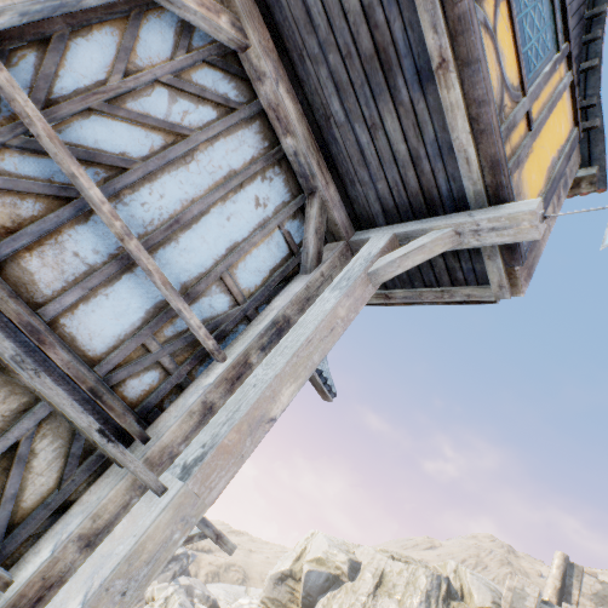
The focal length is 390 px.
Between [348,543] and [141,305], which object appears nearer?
[141,305]

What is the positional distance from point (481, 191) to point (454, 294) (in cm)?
115

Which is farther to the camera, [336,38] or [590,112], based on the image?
[590,112]

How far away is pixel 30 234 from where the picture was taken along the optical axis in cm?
252

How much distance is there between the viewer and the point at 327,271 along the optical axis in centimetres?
401

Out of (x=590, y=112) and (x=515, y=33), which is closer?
(x=515, y=33)

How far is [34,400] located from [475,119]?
3.72m

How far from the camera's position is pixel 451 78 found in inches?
115

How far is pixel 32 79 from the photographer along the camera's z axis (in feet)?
8.55

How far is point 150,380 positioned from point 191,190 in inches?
64.0

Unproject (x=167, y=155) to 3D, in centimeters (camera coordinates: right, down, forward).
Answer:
(-109, -117, 320)

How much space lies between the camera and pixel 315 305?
10.8ft

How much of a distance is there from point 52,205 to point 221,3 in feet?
7.21

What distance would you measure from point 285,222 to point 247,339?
1.42m

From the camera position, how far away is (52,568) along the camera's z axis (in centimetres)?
222

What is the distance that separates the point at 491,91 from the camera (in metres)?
2.96

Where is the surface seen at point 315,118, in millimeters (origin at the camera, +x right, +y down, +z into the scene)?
(111, -1738, 3790)

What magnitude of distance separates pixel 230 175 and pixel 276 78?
3.01 ft

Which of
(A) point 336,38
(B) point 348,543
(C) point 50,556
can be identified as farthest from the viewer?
(B) point 348,543

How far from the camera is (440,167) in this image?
3.39m

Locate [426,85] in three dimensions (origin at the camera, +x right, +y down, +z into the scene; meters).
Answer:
(0.94, -1.65, 3.07)

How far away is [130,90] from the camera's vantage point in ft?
9.90

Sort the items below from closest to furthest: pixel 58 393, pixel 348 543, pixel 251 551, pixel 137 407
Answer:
pixel 58 393, pixel 137 407, pixel 348 543, pixel 251 551
